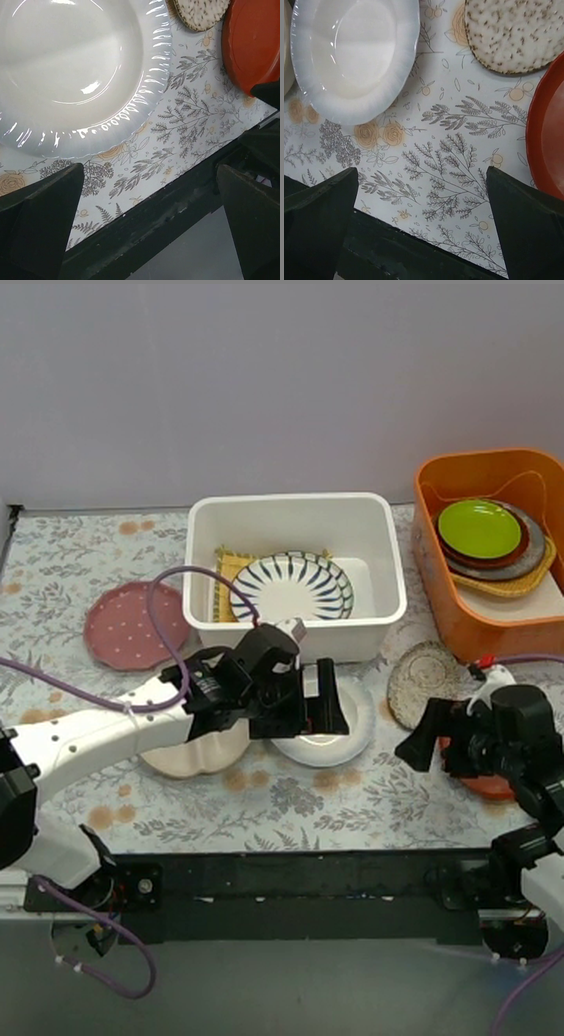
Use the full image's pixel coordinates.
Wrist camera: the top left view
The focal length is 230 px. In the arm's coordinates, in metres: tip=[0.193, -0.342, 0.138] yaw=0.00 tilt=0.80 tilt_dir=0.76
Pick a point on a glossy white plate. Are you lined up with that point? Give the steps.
Glossy white plate: at (58, 70)
Going straight down, the gripper lands at: (97, 136)
Gap right in the image: about -0.020 m
Gap up in the image: about 0.058 m
Image right, in the arm's axes = (cos(yaw), sin(yaw)) = (cos(0.00), sin(0.00)) = (1.000, 0.000)
Image up, in the arm's axes = (-sin(yaw), cos(yaw)) = (0.000, 1.000)
Move = gap right * image right + gap up * image up = -0.020 * (1.000, 0.000) + 0.058 * (0.000, 1.000) = (-0.020, 0.058) m
Target = tip + move = (0.193, -0.342) + (-0.020, 0.058) = (0.173, -0.284) m
Length of the move = sqrt((-0.020)^2 + 0.058^2) = 0.061 m
Lined up (within 0.02 m)? 0.061 >= 0.02, so no
